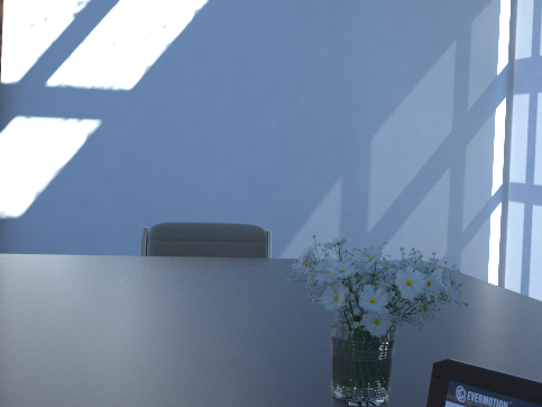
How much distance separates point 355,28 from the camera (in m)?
6.88

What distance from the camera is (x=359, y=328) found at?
1.83 meters

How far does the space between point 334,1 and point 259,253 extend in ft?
9.99

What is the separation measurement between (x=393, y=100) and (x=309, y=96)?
0.61 m

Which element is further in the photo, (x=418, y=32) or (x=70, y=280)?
(x=418, y=32)

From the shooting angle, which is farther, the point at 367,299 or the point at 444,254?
the point at 444,254

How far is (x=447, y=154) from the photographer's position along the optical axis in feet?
23.2

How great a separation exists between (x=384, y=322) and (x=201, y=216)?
4991 millimetres

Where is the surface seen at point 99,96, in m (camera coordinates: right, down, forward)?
(-1.13, -0.71, 6.56)

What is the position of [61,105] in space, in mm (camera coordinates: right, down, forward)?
(-1374, -644, 6509)

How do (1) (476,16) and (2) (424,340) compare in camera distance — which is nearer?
(2) (424,340)

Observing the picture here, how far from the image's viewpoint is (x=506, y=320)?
2800mm

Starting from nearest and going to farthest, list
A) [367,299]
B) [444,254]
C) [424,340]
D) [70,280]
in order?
[367,299] < [424,340] < [70,280] < [444,254]

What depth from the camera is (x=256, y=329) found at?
8.26 feet

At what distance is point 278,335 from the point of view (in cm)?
246

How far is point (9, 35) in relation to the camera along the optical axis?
6411 mm

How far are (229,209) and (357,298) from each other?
501 centimetres

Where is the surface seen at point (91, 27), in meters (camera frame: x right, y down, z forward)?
(-1.18, -1.16, 6.51)

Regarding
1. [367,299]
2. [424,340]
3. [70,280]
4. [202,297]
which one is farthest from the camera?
[70,280]

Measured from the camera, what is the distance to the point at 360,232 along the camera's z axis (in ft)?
22.9

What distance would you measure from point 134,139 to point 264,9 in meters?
1.25

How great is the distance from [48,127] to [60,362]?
4.61 m

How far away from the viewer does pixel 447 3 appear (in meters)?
7.00
